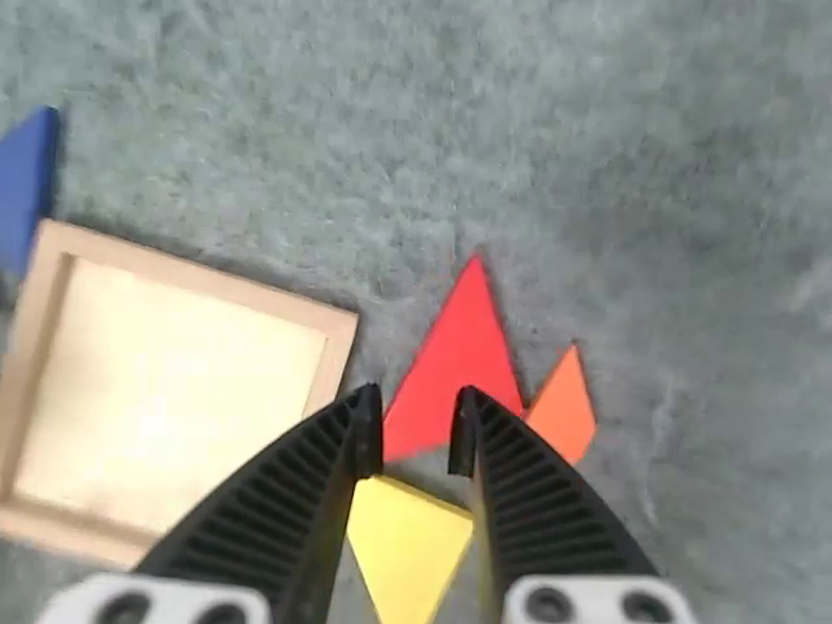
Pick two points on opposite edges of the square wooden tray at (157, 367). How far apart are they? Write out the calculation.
True size ≈ 12.1 cm
Opposite edges: (110, 563), (202, 266)
Apparent size = √((202 - 110)² + (563 - 266)²) = 311 px
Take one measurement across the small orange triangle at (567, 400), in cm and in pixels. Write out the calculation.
True size ≈ 2.5 cm
Opposite edges: (543, 384), (594, 418)
Apparent size = √((594 - 543)² + (418 - 384)²) = 61 px
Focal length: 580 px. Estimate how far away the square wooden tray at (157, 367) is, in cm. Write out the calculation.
Depth = focal length · true size / apparent size = 580 · 12.1 / 311 = 22.6 cm
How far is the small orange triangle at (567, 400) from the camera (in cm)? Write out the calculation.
Depth = focal length · true size / apparent size = 580 · 2.5 / 61 = 23.8 cm
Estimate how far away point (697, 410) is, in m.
0.239
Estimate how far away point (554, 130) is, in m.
0.232
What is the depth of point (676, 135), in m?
0.233
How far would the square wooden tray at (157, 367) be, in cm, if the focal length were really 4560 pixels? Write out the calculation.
Depth = focal length · true size / apparent size = 4560 · 12.1 / 311 = 177.4 cm
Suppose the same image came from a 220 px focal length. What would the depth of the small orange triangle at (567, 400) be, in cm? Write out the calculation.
Depth = focal length · true size / apparent size = 220 · 2.5 / 61 = 9.0 cm
